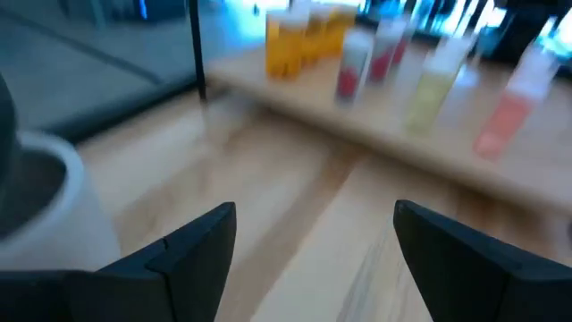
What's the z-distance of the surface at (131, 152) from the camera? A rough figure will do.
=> approximately 10 in
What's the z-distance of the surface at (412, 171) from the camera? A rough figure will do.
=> approximately 11 in
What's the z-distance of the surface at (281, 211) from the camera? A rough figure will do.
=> approximately 9 in
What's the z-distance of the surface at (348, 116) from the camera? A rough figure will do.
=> approximately 10 in
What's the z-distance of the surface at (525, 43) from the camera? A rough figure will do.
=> approximately 20 in
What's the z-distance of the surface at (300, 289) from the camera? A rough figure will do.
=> approximately 7 in
